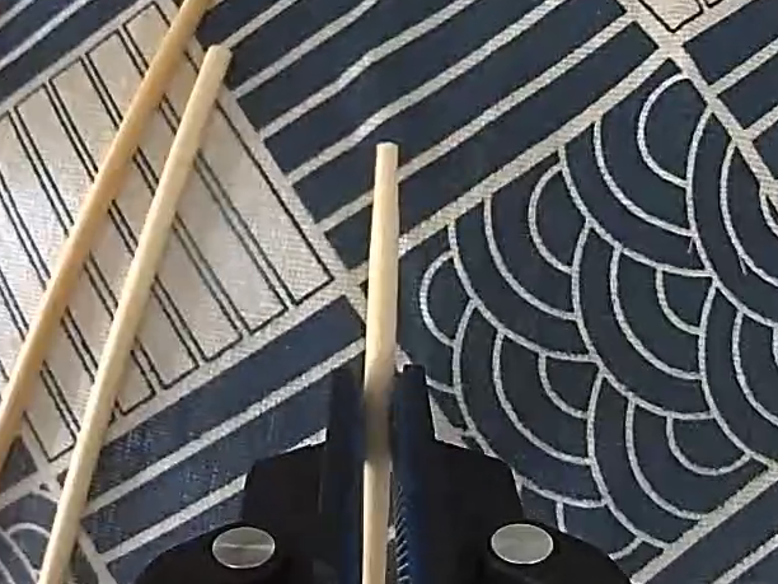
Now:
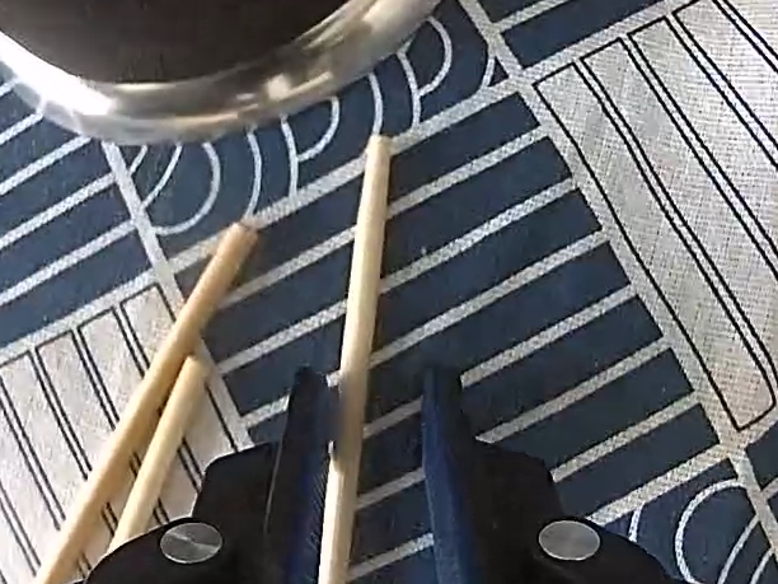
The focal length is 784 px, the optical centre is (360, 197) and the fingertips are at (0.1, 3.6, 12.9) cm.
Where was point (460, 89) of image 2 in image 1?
out of view
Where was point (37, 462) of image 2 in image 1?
[52, 183]
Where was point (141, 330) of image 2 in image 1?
[142, 41]
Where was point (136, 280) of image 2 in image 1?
[136, 3]
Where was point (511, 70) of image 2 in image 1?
out of view
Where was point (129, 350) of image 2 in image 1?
[131, 60]
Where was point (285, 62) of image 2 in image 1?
out of view
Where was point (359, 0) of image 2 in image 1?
out of view
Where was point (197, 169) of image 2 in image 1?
out of view
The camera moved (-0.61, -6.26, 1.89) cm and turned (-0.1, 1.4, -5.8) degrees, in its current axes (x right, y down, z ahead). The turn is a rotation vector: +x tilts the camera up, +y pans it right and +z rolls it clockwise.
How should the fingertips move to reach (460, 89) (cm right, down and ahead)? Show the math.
Match in image 1: out of view, so can't triangulate
Estimated depth: about 14.0 cm
Right of the camera = (x - centre x) * depth / focal length = (460 - 360) * 14.0 / 784 = 1.8 cm
Down from the camera = (y - centre y) * depth / focal length = (89 - 197) * 14.0 / 784 = -1.9 cm
Offset = (right, down, depth) - fingertips = (1.8, -1.9, 14.0) - (0.1, 3.6, 12.9) = (1.7, -5.5, 1.1) cm
Between the fingers? no
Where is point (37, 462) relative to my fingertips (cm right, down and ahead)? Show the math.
Match in image 1: (52, 183)
Lens distortion: too large to triangulate
Estimated depth: about 13.6 cm
Right of the camera: about -6.2 cm
Down from the camera: about 5.1 cm
Offset = (right, down, depth) - fingertips = (-6.2, 5.1, 13.6) - (0.1, 3.6, 12.9) = (-6.3, 1.5, 0.7) cm
Between the fingers? no
